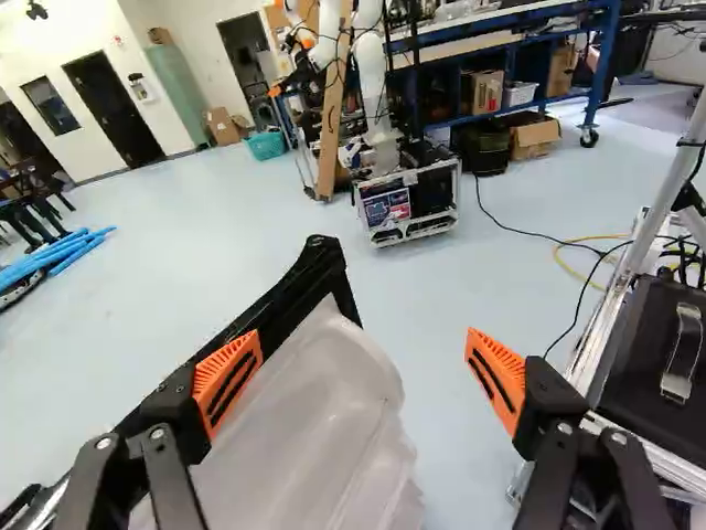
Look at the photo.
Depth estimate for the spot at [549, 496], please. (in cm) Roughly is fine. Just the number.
8
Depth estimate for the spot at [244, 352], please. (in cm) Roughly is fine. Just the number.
16
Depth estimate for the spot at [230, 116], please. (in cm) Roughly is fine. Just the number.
532
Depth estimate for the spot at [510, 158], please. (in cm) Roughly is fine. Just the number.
220
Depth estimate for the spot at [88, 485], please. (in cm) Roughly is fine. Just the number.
8
